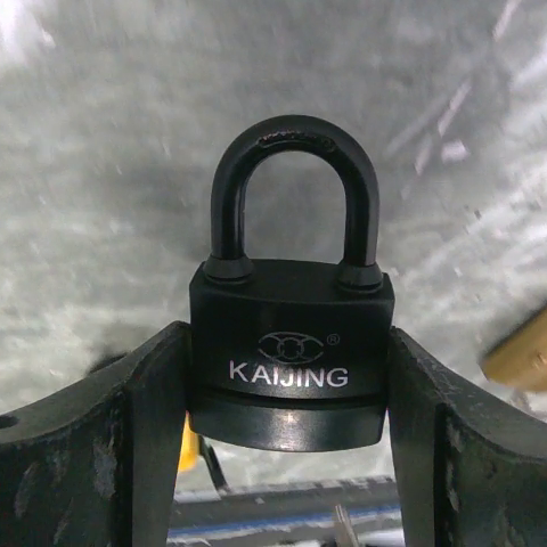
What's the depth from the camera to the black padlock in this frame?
Around 11.8 centimeters

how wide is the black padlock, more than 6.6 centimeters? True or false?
False

